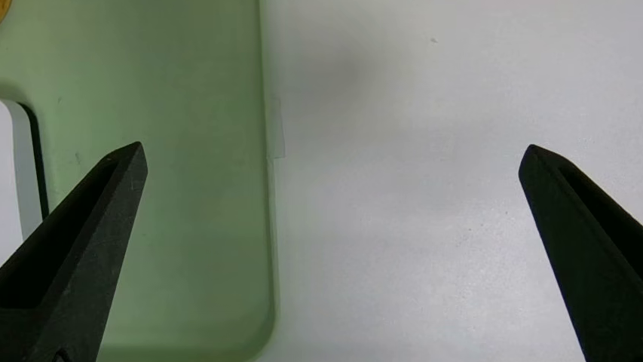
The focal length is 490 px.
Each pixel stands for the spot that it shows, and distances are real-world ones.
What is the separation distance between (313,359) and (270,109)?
0.14 meters

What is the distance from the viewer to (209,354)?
268 millimetres

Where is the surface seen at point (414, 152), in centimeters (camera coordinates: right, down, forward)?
(4.6, -1.4, 24.7)

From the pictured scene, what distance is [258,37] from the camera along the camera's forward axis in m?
0.24

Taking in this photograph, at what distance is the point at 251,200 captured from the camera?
254mm

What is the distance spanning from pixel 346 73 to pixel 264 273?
4.41 inches

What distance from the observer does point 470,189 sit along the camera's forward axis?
24.9 centimetres

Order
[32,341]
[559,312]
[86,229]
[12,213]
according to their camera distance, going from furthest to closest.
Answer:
[559,312], [12,213], [86,229], [32,341]

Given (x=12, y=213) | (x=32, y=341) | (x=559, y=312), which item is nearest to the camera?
(x=32, y=341)

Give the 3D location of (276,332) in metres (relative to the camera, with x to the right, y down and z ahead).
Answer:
(-0.025, 0.081, 0.261)

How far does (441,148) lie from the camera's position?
0.808 feet

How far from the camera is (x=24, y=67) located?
249mm

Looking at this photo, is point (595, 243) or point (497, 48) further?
point (497, 48)

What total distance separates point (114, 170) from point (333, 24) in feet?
0.54

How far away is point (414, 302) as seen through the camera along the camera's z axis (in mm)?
259

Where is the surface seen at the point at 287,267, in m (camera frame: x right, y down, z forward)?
(-0.018, 0.046, 0.259)

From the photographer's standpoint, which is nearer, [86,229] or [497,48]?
[86,229]

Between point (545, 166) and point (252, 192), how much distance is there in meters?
0.17

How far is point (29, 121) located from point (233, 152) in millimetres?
113

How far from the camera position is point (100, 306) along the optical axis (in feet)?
0.29

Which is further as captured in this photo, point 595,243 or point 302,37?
point 302,37

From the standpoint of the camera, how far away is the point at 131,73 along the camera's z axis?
247 mm

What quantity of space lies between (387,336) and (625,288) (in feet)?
0.63
